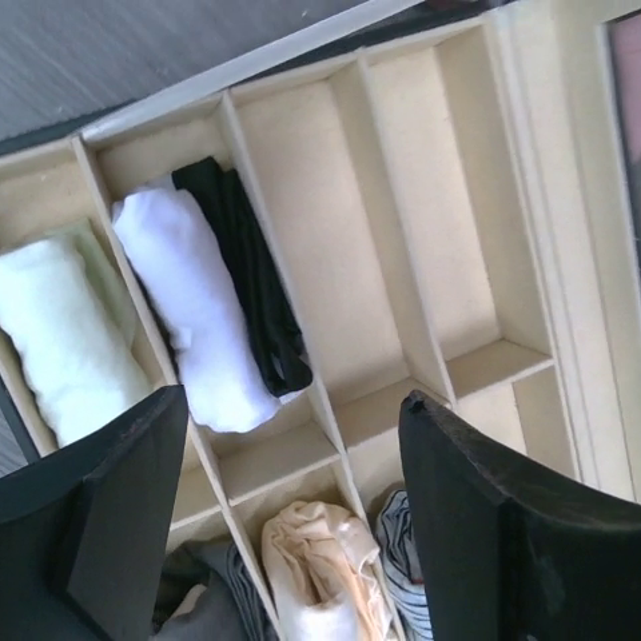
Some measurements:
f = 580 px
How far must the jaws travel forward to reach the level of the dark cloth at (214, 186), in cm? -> 12.1 cm forward.
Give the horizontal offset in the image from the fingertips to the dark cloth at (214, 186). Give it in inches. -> Maybe 1.3 in left.
